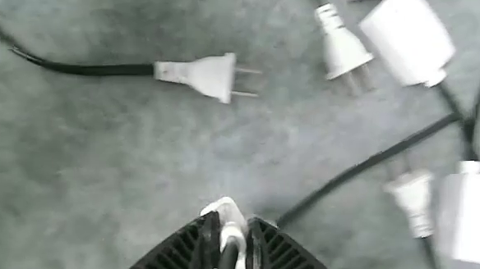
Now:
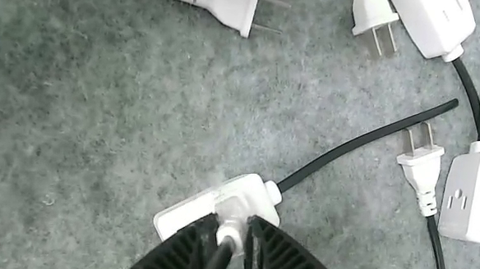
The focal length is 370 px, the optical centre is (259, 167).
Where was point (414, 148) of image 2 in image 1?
[401, 175]
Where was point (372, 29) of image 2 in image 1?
[347, 72]
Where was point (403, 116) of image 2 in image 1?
[388, 145]
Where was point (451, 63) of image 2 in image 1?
[435, 86]
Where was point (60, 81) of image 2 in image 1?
[69, 169]
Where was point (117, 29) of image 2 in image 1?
[112, 117]
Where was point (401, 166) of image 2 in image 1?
[389, 193]
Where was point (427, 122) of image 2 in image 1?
[412, 149]
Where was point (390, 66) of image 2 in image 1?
[371, 100]
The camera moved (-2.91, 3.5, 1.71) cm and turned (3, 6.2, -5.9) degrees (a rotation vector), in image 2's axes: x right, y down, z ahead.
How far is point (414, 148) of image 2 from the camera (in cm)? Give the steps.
Match in image 1: (401, 175)
Lens distortion: small
With the camera's turn undone = (401, 175) rotated by (-3, -6.2, 5.9) degrees = (355, 206)
Disparity in x = 355 - 414 = -59 px
Pixels from centre = 355 - 259 = 96 px
Depth = (focal length · move right - pixels from centre · move ahead) / disparity = (370 · (-2.91) - 96 · 1.71) / (-59) = (-1076.7 - 164.16) / (-59) = -1240.86 / (-59) = 21.0 cm
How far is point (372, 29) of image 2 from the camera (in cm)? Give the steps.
Match in image 1: (347, 72)
Lens distortion: small
With the camera's turn undone = (347, 72) rotated by (-3, -6.2, 5.9) degrees = (313, 101)
Disparity in y = 101 - 29 = 72 px
Pixels from centre = 101 - 167 = -66 px
Depth = (focal length · move down - pixels from centre · move ahead) / disparity = (370 · 3.5 - (-66) · 1.71) / 72 = (1295 - (-112.86)) / 72 = 1407.86 / 72 = 19.6 cm
